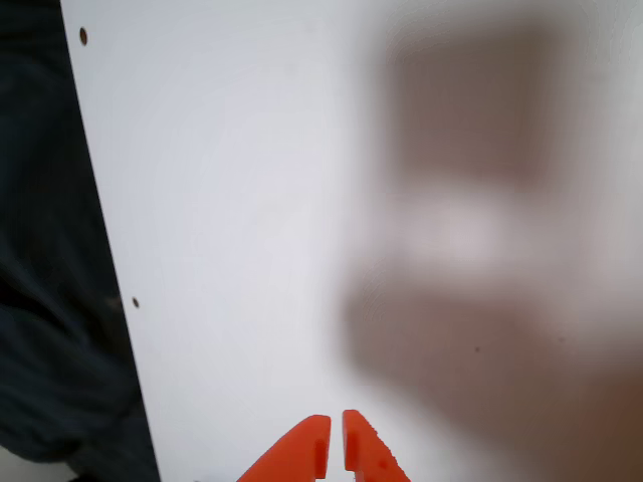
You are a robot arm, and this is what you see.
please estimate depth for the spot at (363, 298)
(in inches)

~5 in

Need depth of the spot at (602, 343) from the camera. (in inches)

~4 in

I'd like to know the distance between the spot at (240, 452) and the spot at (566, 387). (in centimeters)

~20 cm

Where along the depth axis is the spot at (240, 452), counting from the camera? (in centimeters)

~23 cm

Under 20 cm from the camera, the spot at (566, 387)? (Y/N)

Y

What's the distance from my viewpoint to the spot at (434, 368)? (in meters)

~0.13 m

